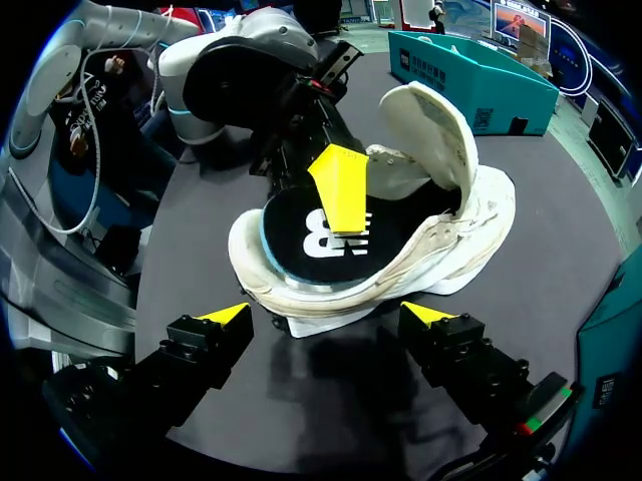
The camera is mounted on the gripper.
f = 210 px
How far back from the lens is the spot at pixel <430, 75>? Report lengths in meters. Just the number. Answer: 0.303
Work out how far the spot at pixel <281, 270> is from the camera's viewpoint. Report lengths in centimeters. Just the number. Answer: 11.5
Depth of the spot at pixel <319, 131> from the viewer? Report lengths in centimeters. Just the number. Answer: 10.6
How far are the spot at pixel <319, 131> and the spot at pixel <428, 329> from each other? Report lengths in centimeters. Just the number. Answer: 11.0
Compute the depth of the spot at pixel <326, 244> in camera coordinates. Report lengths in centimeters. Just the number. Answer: 12.2
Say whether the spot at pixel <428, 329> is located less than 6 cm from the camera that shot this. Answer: No.
